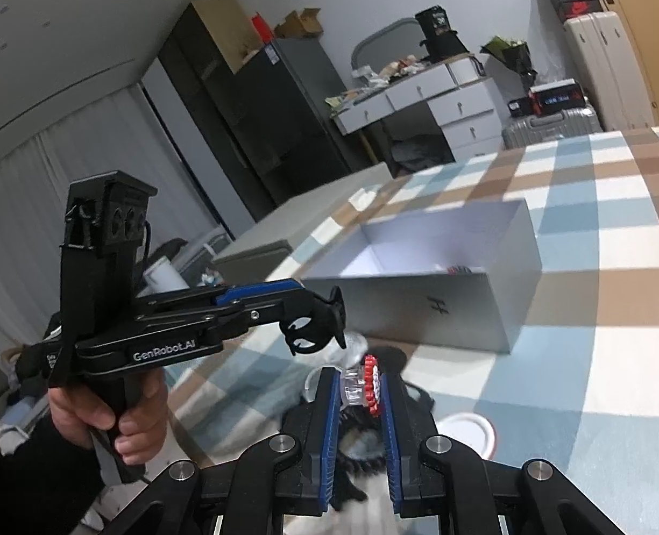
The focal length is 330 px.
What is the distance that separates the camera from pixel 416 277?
0.201m

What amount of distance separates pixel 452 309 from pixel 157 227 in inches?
142.29

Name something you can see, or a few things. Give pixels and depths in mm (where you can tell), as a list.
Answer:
- red-and-clear clip (366, 386)
- dark refrigerator (271, 119): 2224 mm

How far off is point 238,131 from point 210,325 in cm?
276.4

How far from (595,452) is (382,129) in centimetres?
245.2

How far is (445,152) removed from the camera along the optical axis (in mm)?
1884

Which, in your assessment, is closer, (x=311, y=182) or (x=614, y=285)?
(x=614, y=285)

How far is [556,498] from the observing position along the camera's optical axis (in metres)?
0.046

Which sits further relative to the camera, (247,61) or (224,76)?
(224,76)

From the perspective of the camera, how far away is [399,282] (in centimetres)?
21.5

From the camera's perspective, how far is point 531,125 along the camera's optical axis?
1146 millimetres

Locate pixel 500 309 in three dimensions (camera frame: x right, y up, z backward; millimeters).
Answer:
(98, -23, -172)

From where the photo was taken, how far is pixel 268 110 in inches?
86.16

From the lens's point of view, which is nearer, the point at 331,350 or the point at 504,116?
the point at 331,350

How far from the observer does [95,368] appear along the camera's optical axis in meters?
0.133

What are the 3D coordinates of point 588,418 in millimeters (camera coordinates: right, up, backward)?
(127, -73, -114)

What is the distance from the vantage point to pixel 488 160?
556mm

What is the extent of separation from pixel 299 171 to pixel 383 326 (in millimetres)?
2297
